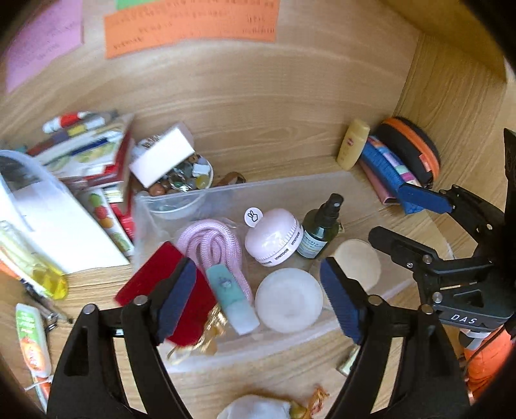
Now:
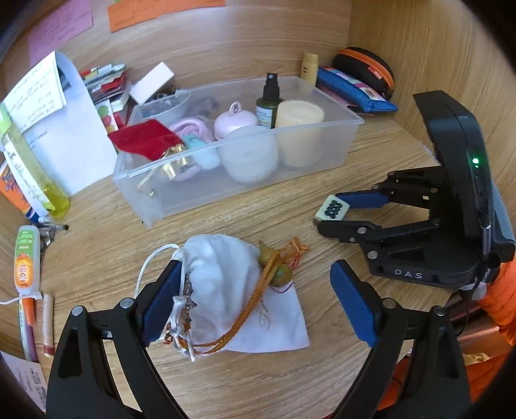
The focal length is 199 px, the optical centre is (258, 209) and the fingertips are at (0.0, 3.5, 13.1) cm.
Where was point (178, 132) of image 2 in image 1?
[199, 242]
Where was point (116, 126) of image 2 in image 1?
[115, 219]
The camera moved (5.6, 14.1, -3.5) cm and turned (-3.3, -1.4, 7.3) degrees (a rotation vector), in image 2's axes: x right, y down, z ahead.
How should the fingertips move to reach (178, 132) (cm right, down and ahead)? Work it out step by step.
Same point in image 1: (199, 242)
Lens distortion: too large to triangulate
Estimated depth ≈ 25.6 cm
Right of the camera ≈ -11.5 cm
Down from the camera ≈ -11.1 cm
From the fingertips = (right, down, depth) - fingertips = (-11.5, -11.1, 25.6) - (0.0, 3.5, 13.1) = (-11.5, -14.6, 12.5) cm
Between the fingers? no
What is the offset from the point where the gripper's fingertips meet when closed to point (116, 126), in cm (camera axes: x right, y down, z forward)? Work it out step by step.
Same point in image 1: (115, 219)
Lens distortion: too large to triangulate
Estimated depth ≈ 21.2 cm
Right of the camera ≈ -20.4 cm
Down from the camera ≈ -11.9 cm
From the fingertips = (right, down, depth) - fingertips = (-20.4, -11.9, 21.2) - (0.0, 3.5, 13.1) = (-20.4, -15.4, 8.1) cm
Between the fingers? no
